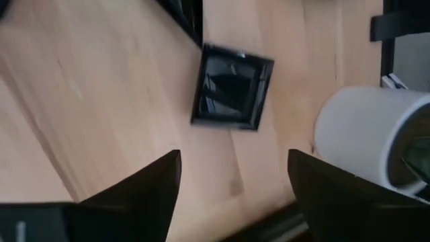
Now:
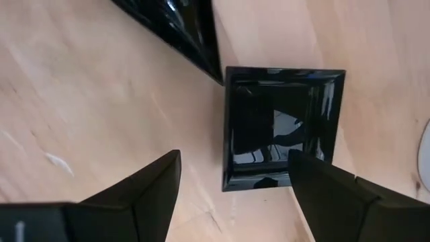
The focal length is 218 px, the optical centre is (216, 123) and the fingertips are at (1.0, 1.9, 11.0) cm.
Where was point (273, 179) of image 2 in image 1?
[222, 124]
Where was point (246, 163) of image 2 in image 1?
[206, 112]
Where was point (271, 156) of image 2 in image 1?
[222, 110]
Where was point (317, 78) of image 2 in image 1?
[258, 62]
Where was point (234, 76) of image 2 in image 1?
[208, 50]
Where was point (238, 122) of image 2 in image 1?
[205, 86]
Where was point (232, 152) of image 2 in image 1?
[199, 103]
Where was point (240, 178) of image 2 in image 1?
[201, 120]
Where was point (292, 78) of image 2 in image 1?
[242, 58]
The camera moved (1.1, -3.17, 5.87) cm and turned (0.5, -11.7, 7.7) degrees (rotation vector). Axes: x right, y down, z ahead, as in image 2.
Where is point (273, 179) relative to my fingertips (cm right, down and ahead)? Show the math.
In image 1: (222, 124)
Lens distortion: small
Without the rotation = (222, 124) rotated by (-0.5, 11.7, -7.7) degrees = (268, 122)
Disparity in y = 122 - 179 = -57 px
Pixels from centre = 122 - 123 = -1 px
Depth = (focal length × move down - pixels from centre × move ahead) / disparity = (218 × (-3.17) - (-1) × 5.87) / (-57) = (-691.06 - (-5.87)) / (-57) = -685.19 / (-57) = 12.0 cm
Right of the camera = (x - centre x) × depth / focal length = (273 - 216) × 12.0 / 218 = 3.1 cm
Down from the camera = (y - centre y) × depth / focal length = (179 - 123) × 12.0 / 218 = 3.1 cm
From the fingertips = (right, down, depth) - fingertips = (3.1, 3.1, 12.0) - (1.0, 1.9, 11.0) = (2.1, 1.2, 1.0) cm
Would closing now pinch that exact spot? maybe
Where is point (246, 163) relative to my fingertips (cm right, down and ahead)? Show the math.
In image 1: (206, 112)
Lens distortion: small
Without the rotation = (206, 112) rotated by (-0.5, 11.7, -7.7) degrees = (249, 112)
Disparity in y = 112 - 163 = -51 px
Pixels from centre = 112 - 123 = -11 px
Depth = (focal length × move down - pixels from centre × move ahead) / disparity = (218 × (-3.17) - (-11) × 5.87) / (-51) = (-691.06 - (-64.57)) / (-51) = -626.49 / (-51) = 12.3 cm
Right of the camera = (x - centre x) × depth / focal length = (246 - 216) × 12.3 / 218 = 1.7 cm
Down from the camera = (y - centre y) × depth / focal length = (163 - 123) × 12.3 / 218 = 2.3 cm
From the fingertips = (right, down, depth) - fingertips = (1.7, 2.3, 12.3) - (1.0, 1.9, 11.0) = (0.7, 0.4, 1.3) cm
Would closing now pinch that exact spot? maybe
